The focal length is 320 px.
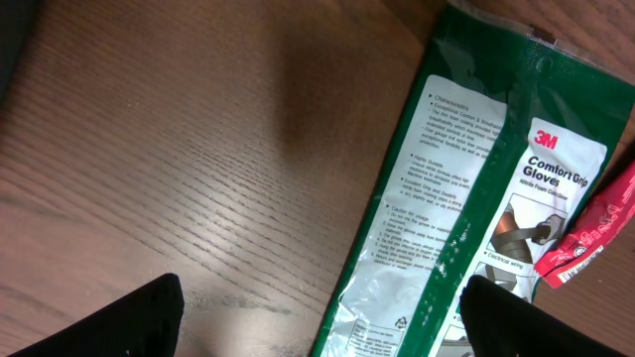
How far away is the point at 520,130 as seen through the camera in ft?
0.62

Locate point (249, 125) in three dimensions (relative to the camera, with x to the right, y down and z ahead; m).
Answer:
(-0.042, -0.032, 0.191)

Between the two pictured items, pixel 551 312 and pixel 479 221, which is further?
pixel 551 312

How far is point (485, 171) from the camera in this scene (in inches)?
7.50

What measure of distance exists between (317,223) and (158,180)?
101 millimetres

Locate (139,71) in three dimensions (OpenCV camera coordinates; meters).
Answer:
(-0.102, -0.061, 0.181)

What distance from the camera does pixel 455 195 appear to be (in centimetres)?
19.4

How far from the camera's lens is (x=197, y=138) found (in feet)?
0.62

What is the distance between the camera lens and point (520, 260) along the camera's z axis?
0.20 metres

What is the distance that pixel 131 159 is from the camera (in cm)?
19.1

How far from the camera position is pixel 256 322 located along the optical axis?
0.22 metres

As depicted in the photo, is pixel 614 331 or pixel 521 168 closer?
pixel 521 168

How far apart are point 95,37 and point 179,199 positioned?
0.10 metres

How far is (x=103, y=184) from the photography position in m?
0.19

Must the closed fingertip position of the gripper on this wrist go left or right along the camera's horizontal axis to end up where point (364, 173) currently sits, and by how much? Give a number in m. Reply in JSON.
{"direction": "right", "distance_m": 0.029}

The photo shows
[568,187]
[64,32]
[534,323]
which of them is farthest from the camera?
[568,187]

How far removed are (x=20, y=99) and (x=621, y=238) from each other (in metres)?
0.39

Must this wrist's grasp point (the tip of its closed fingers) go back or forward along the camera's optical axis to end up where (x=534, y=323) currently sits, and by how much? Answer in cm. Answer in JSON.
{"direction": "back", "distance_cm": 3.1}

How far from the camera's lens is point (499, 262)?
0.665 feet

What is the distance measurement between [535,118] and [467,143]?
1.74 inches

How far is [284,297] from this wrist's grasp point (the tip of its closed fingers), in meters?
0.13

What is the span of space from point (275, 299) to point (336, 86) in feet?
0.47

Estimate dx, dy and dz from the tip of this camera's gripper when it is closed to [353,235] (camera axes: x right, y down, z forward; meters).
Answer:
(0.023, 0.003, 0.113)

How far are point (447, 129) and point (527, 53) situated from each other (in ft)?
0.21

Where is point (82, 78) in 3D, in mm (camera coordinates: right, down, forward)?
(-134, -57, 180)

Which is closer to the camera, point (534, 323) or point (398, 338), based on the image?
point (534, 323)

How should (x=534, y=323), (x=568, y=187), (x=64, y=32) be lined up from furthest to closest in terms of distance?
(x=568, y=187), (x=64, y=32), (x=534, y=323)
